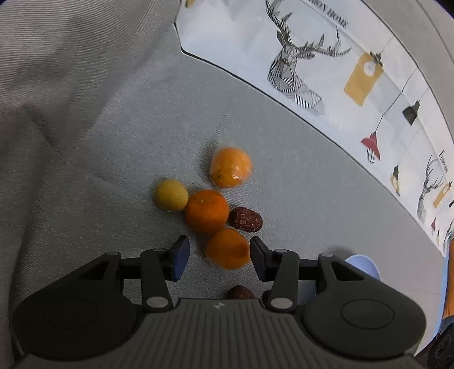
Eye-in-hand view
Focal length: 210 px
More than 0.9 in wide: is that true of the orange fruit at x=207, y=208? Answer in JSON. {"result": true}
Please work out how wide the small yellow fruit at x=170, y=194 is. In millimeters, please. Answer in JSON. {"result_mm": 27}
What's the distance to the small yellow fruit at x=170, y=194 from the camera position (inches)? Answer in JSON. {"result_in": 6.4}
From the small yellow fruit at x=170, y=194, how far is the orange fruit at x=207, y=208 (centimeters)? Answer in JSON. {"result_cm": 3.1}
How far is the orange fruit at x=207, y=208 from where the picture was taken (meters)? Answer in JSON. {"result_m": 0.167}
